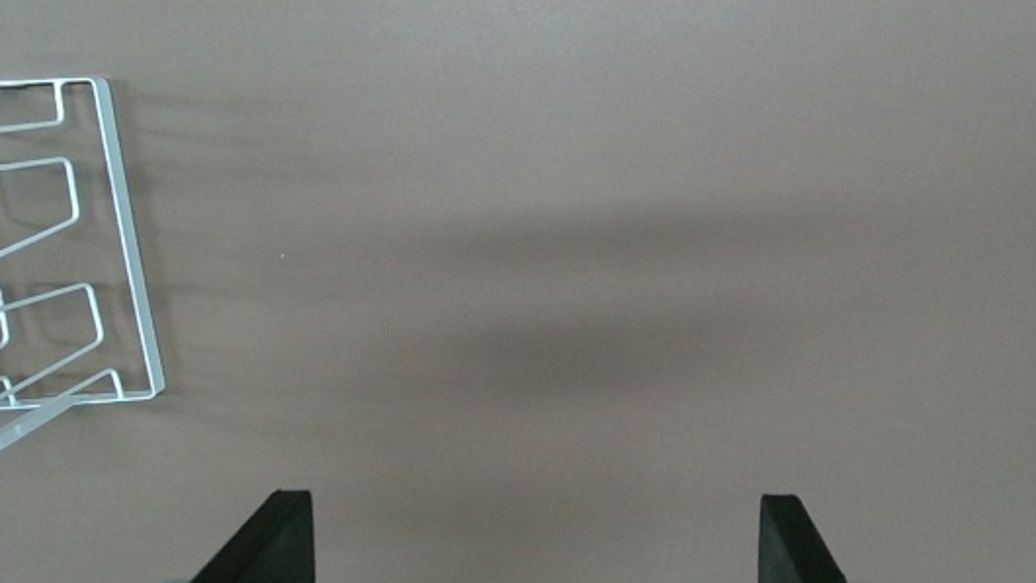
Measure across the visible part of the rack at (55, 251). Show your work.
Real size ≈ 23.4 cm
Edges: (61, 79), (61, 411)
Apparent size = 411 - 79 = 332 px
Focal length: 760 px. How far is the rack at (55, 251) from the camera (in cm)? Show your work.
Depth = focal length · real size / apparent size = 760 · 23.4 / 332 = 53.6 cm
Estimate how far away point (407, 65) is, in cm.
50.0
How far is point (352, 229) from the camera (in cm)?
52.2
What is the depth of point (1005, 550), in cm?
56.6
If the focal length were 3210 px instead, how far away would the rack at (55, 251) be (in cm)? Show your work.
Depth = focal length · real size / apparent size = 3210 · 23.4 / 332 = 226.2 cm
